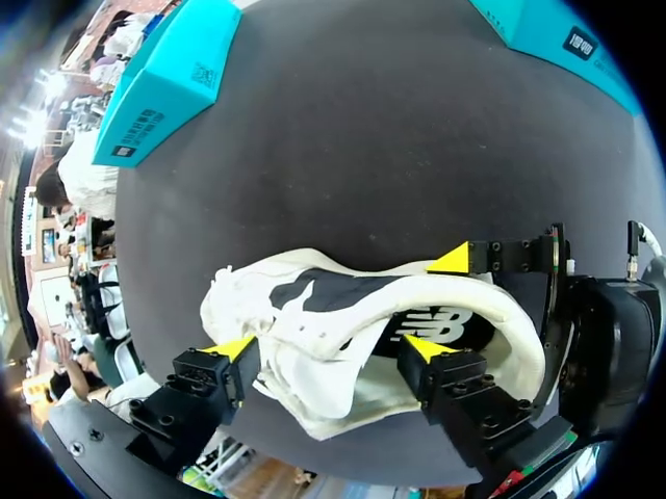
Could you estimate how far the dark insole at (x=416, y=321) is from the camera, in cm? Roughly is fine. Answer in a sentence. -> Looking through the camera, the dark insole at (x=416, y=321) is about 14 centimetres away.
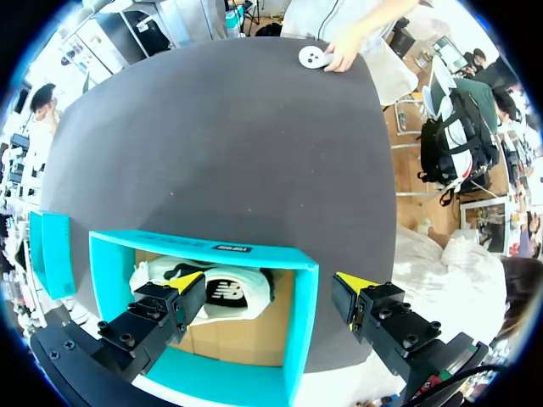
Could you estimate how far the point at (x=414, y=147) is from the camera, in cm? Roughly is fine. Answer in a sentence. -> Looking through the camera, the point at (x=414, y=147) is about 115 centimetres away.
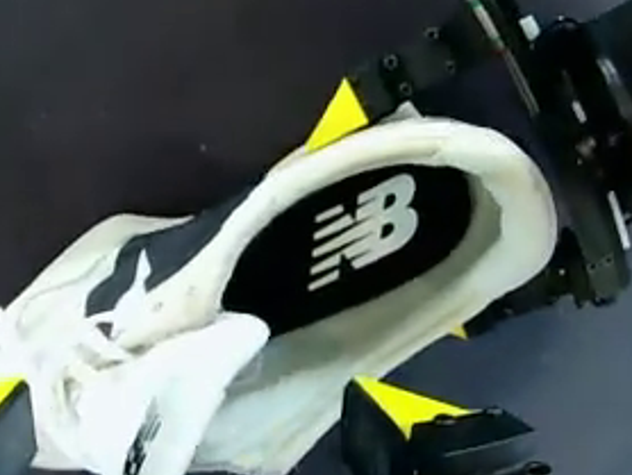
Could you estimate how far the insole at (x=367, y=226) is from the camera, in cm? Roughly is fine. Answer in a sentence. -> Looking through the camera, the insole at (x=367, y=226) is about 20 centimetres away.
